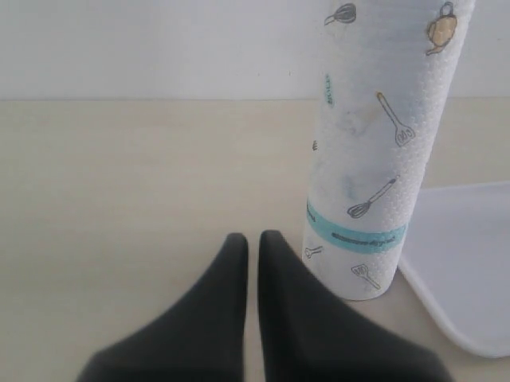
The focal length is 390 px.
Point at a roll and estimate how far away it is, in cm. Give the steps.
Position in the image: (382, 151)
Opposite edges: (317, 122), (429, 155)
Size in the image = √((429 − 317)² + (155 − 122)²) = 117 px
Physical size ≈ 7.7 cm
Depth = focal length × physical size ÷ size in the image = 390 × 7.7 ÷ 117 = 25.7 cm
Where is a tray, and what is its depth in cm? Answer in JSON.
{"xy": [470, 263], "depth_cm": 36.2}
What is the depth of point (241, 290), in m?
0.084
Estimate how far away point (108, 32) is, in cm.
59.5
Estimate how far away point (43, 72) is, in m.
0.621
